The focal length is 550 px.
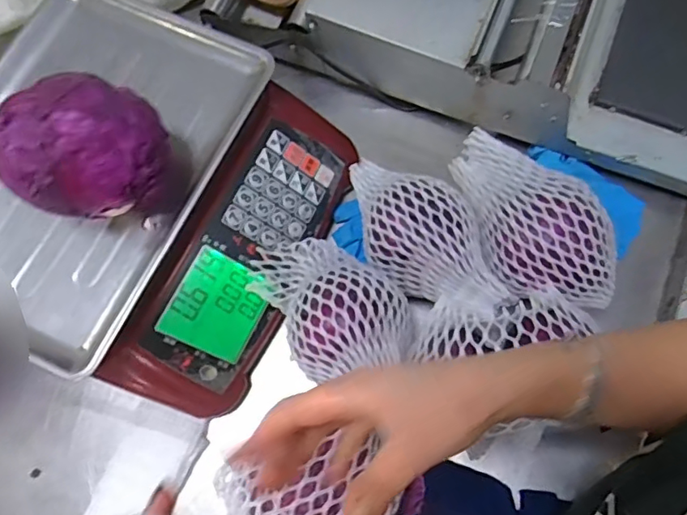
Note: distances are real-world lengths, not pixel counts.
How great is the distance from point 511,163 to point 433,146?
176 mm

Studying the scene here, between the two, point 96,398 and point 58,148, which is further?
point 96,398

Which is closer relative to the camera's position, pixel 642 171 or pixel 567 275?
pixel 567 275

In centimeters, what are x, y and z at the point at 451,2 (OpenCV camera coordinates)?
(10.9, -25.7, 53.9)

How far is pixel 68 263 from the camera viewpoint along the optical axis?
50.3 centimetres

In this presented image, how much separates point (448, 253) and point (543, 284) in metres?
0.093

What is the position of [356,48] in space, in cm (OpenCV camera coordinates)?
(1.5, -22.0, 57.8)

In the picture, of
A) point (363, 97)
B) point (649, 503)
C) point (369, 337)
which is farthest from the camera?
point (363, 97)

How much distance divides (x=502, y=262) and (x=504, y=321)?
0.203 ft

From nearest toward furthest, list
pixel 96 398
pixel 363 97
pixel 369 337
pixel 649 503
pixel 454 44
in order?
1. pixel 649 503
2. pixel 369 337
3. pixel 454 44
4. pixel 96 398
5. pixel 363 97

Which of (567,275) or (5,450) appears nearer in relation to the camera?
(567,275)

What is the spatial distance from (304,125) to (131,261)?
0.723 ft

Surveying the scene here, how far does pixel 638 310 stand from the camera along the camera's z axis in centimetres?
54.4

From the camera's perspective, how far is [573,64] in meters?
0.508

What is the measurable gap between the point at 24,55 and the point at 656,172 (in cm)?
64.8

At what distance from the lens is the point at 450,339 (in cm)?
47.2

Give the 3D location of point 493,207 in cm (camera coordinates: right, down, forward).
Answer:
(14.3, -4.7, 51.0)

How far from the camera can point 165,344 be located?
0.515 metres

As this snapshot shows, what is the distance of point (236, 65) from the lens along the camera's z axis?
533mm

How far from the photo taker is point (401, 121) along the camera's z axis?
2.181 feet

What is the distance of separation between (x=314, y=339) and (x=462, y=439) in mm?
212

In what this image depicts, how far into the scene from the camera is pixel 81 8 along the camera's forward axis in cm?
56.1

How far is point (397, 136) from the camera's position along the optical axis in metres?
0.690
